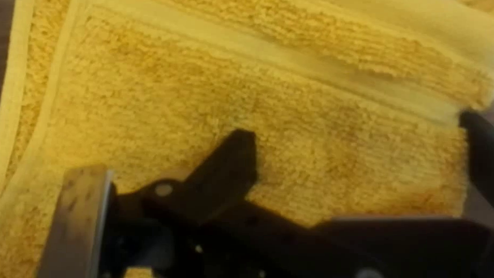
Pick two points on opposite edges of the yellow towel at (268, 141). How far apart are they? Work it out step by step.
Actual size ≈ 17.0 cm
Edge pixels: (5, 73), (464, 193)
Size in pixels = √((464 − 5)² + (193 − 73)²) = 474 px
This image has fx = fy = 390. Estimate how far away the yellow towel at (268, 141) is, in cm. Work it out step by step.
Distance = focal length × actual size ÷ size in pixels = 390 × 17.0 ÷ 474 = 14.0 cm
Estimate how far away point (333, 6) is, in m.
0.138
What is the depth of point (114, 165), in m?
0.143
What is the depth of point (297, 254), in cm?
7.8
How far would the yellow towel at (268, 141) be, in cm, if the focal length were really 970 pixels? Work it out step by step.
Distance = focal length × actual size ÷ size in pixels = 970 × 17.0 ÷ 474 = 34.8 cm
